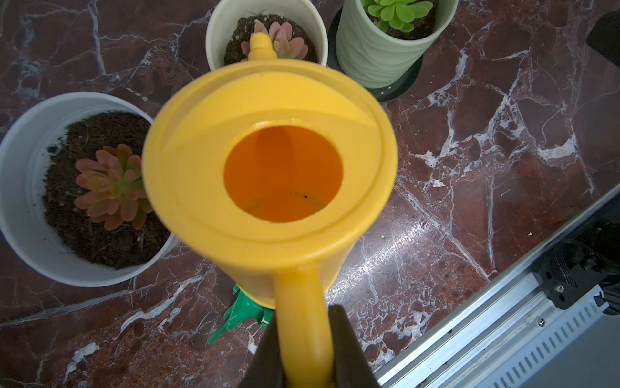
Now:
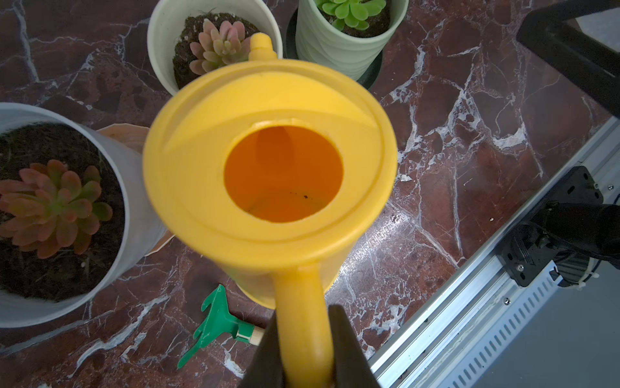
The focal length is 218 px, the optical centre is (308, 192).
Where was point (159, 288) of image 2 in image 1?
[194, 269]
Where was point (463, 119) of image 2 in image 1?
[505, 127]
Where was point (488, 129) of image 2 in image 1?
[533, 139]
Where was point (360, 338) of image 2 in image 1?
[380, 340]
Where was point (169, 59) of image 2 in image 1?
[221, 57]
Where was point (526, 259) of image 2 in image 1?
[568, 279]
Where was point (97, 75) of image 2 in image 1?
[153, 70]
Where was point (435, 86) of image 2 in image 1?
[476, 90]
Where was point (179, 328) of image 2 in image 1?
[209, 308]
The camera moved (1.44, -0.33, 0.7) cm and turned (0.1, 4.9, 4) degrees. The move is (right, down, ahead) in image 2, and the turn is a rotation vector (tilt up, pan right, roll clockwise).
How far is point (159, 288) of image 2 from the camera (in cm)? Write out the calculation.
In image 1: (194, 269)
Lens distortion: small
With the camera's turn undone = (194, 269) rotated by (-0.1, -4.9, -4) degrees = (175, 282)
Parallax in x = 175 − 159 = 16 px
Pixels from centre = 175 − 308 = -133 px
Depth = (focal length × move right − pixels from centre × move ahead) / parallax = (218 × 1.44 − (-133) × 0.7) / 16 = (313.92 − (-93.1)) / 16 = 407.02 / 16 = 25.4 cm
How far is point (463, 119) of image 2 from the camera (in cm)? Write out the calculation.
In image 1: (505, 127)
Lens distortion: small
With the camera's turn undone = (505, 127) rotated by (-0.1, -4.9, -4) degrees = (469, 120)
Parallax in x = 469 − 463 = 6 px, too small to triangulate
Estimated depth ≈ 32.4 cm
